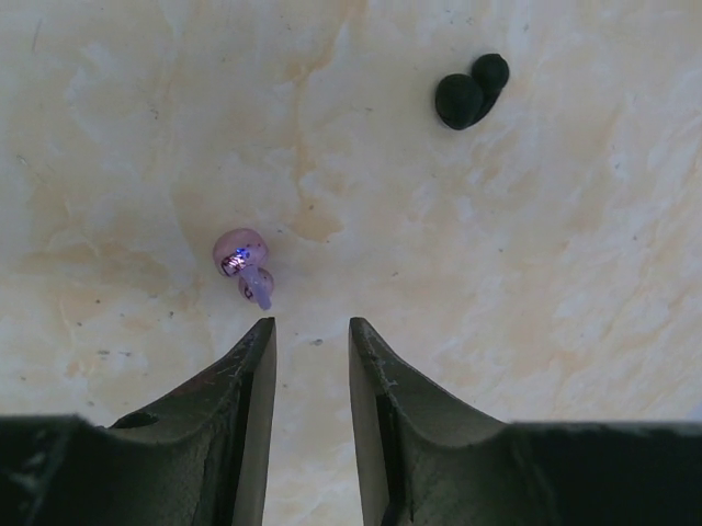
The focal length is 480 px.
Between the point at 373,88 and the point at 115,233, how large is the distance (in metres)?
0.095

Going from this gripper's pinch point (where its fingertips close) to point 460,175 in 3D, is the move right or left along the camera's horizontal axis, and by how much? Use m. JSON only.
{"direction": "right", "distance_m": 0.055}

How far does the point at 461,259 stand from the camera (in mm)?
213

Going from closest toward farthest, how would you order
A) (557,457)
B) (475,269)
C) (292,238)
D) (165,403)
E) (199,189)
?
(557,457)
(165,403)
(199,189)
(292,238)
(475,269)

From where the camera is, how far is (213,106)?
0.138 meters

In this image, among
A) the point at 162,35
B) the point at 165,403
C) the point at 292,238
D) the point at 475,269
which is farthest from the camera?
the point at 475,269

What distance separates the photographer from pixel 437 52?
0.519 ft

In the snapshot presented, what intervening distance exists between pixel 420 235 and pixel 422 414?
0.124 meters

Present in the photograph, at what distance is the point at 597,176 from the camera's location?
22.2 cm

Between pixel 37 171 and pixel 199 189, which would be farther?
pixel 199 189

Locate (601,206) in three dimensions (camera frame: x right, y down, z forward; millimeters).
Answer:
(120, -27, 234)

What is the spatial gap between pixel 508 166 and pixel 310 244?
88mm

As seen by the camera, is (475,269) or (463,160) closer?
(463,160)

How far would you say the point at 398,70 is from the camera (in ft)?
0.512

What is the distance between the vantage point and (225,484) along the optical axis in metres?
0.069

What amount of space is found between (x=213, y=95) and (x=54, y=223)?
0.198 ft

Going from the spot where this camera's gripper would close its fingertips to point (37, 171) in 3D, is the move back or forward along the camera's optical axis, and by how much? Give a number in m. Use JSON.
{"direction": "back", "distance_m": 0.021}

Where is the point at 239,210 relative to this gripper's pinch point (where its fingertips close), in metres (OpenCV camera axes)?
(-0.025, -0.039, 0.010)

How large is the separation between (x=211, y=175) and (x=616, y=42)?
0.532ft

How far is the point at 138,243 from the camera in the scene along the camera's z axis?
14.9cm

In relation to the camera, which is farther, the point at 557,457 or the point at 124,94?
the point at 124,94

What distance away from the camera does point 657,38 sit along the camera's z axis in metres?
0.194

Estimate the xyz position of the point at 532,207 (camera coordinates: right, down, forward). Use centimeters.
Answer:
(8.0, -2.5, 21.5)

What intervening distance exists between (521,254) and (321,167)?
11.6cm

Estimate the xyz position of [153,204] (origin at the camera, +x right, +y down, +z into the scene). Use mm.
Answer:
(-62, -18, 145)

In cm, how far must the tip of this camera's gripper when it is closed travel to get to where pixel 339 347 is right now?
6.5

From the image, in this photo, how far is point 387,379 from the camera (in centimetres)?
9.7
